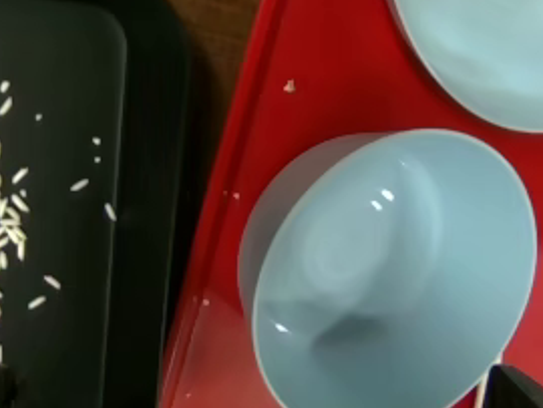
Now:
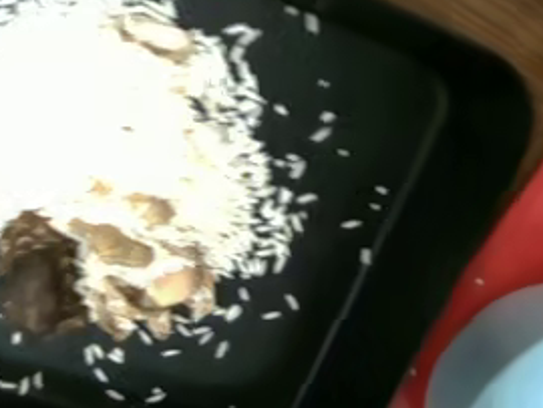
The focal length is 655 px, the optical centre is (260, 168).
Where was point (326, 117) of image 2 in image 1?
[4, 87]
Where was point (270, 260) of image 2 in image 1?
[8, 249]
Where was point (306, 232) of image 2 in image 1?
[33, 209]
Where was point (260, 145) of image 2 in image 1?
out of view
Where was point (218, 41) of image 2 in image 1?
out of view
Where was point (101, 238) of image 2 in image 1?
out of view
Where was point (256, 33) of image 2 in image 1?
out of view
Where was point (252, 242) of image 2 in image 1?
out of view
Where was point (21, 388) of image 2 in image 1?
out of view
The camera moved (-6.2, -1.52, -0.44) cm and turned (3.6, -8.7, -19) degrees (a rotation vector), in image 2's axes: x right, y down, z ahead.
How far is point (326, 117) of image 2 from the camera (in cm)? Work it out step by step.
Same point in image 1: (4, 87)
Lens distortion: small
Without the rotation = (4, 87) rotated by (-3.6, 8.7, 19) degrees = (144, 71)
Disparity in x = 144 − 326 = -182 px
Pixels from centre = 144 − 260 = -116 px
Depth = (focal length × move right − pixels from centre × move ahead) ÷ disparity = (655 × (-6.2) − (-116) × (-0.44)) ÷ (-182) = (-4061 − 51.04) ÷ (-182) = -4112.04 ÷ (-182) = 22.6 cm
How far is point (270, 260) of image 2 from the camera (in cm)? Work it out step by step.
Same point in image 1: (8, 249)
Lens distortion: small
Without the rotation = (8, 249) rotated by (-3.6, 8.7, 19) degrees = (95, 218)
Disparity in x = 95 − 270 = -175 px
Pixels from centre = 95 − 260 = -165 px
Depth = (focal length × move right − pixels from centre × move ahead) ÷ disparity = (655 × (-6.2) − (-165) × (-0.44)) ÷ (-175) = (-4061 − 72.6) ÷ (-175) = -4133.6 ÷ (-175) = 23.6 cm
